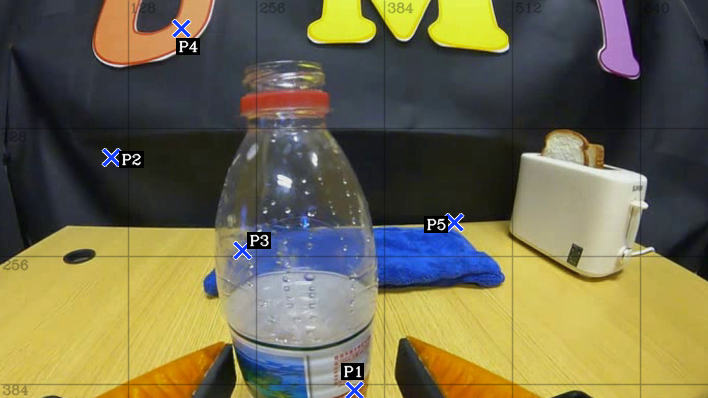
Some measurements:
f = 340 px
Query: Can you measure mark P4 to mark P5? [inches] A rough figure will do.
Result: Approximately 23 in
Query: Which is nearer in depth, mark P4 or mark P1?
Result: Mark P1
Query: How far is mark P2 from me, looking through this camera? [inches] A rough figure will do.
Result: Approximately 17 in
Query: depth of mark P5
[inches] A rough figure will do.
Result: Approximately 22 in
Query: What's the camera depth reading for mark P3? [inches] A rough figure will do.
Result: Approximately 4 in
